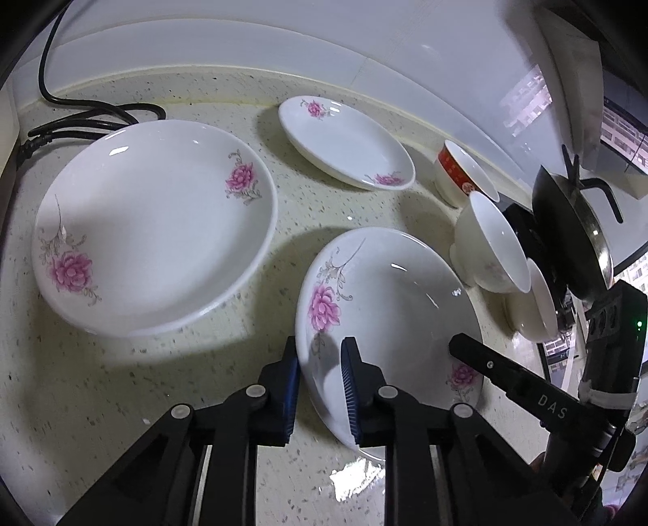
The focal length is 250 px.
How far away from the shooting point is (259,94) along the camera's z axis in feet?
0.69

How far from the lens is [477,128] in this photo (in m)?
0.34

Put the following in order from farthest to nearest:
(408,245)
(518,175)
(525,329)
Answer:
(518,175)
(525,329)
(408,245)

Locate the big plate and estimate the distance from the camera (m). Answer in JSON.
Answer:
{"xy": [154, 227], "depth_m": 0.120}

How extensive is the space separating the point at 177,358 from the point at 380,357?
0.397ft

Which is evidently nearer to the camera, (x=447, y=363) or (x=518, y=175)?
(x=447, y=363)

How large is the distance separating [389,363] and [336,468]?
0.254 feet

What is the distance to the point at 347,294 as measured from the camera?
159mm

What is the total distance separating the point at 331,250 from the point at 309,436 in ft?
0.36

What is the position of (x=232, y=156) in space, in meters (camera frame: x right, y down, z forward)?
(-0.058, -0.081, 0.145)

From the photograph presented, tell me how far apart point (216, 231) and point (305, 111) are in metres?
0.18

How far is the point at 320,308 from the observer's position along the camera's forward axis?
13.9 centimetres

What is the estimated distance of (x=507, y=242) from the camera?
247 millimetres

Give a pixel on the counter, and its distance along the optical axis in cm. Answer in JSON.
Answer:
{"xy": [122, 384], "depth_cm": 8.7}

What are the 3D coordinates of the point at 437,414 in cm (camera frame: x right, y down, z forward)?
(3.8, 4.4, 6.6)

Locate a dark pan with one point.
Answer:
(571, 235)

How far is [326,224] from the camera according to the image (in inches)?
7.57

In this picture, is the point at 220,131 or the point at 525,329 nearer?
the point at 220,131

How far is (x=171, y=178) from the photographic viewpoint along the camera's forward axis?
13.3 cm

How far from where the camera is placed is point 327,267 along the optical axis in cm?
14.3
